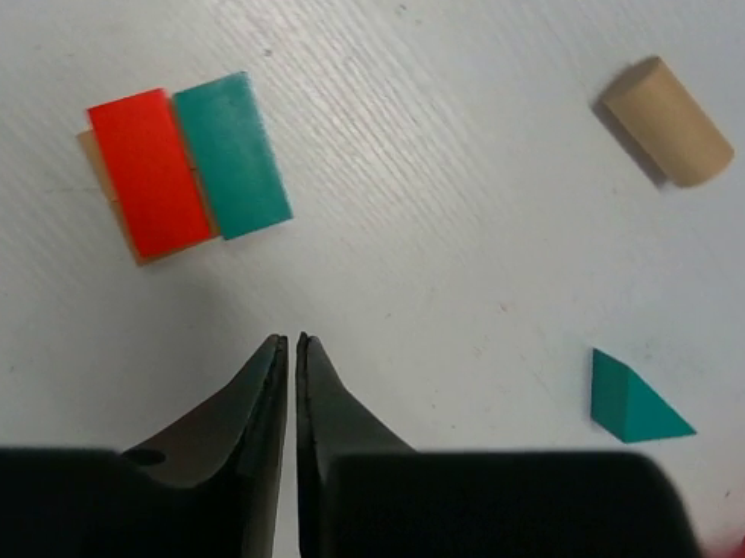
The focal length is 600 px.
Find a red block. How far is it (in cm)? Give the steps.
Position in the image: (137, 134)
Opposite edges: (126, 100), (176, 250)
Apparent size = sqrt((176 - 126)^2 + (250 - 100)^2) = 158 px
Physical size: about 5.0 cm
Distance from the camera = focal length * physical size / apparent size = 600 * 5.0 / 158 = 19.0 cm
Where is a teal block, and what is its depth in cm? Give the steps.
Position in the image: (221, 123)
Opposite edges: (208, 83), (255, 230)
Apparent size = sqrt((255 - 208)^2 + (230 - 83)^2) = 154 px
Physical size: about 4.9 cm
Distance from the camera = focal length * physical size / apparent size = 600 * 4.9 / 154 = 19.1 cm
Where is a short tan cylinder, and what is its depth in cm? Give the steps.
Position in the image: (646, 99)
Opposite edges: (625, 72), (712, 177)
Apparent size = sqrt((712 - 625)^2 + (177 - 72)^2) = 136 px
Physical size: about 5.4 cm
Distance from the camera = focal length * physical size / apparent size = 600 * 5.4 / 136 = 23.8 cm
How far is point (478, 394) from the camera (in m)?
0.264
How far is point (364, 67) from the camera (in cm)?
22.8
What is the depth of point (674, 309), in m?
0.267
